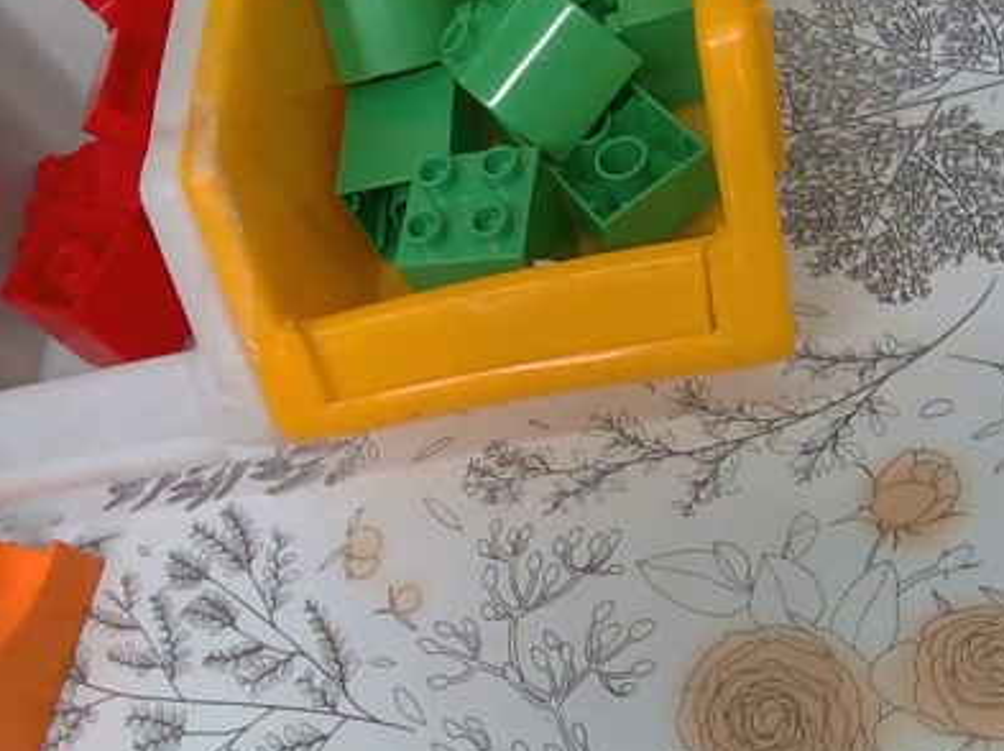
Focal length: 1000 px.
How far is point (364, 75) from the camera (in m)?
0.261
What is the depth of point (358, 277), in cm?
27.0
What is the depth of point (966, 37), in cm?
25.5
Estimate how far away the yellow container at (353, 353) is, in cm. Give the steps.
Real size ≈ 12.4 cm
Edge pixels: (185, 147), (777, 111)
Apparent size = √((777 − 185)² + (147 − 111)²) = 593 px
Depth = focal length × real size ÷ apparent size = 1000 × 12.4 ÷ 593 = 20.9 cm
